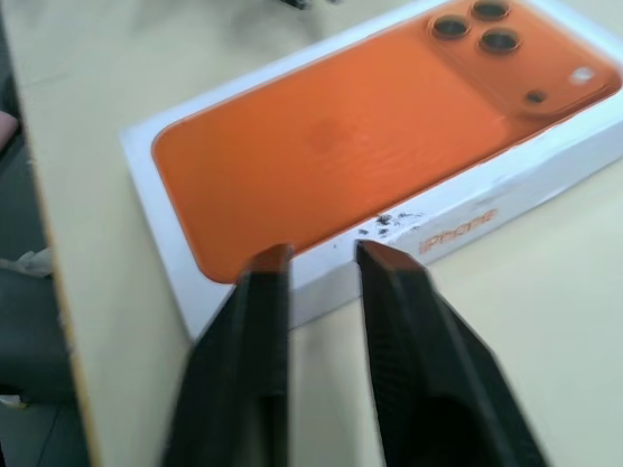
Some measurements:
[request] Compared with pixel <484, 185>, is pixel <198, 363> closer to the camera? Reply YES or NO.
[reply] YES
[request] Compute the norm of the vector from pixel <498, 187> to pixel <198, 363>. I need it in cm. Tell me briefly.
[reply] Somewhere around 9.8cm.
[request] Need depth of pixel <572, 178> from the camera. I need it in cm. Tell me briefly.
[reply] Looks like 14.9cm.
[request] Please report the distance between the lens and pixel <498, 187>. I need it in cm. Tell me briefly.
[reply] It's 12.7cm away.
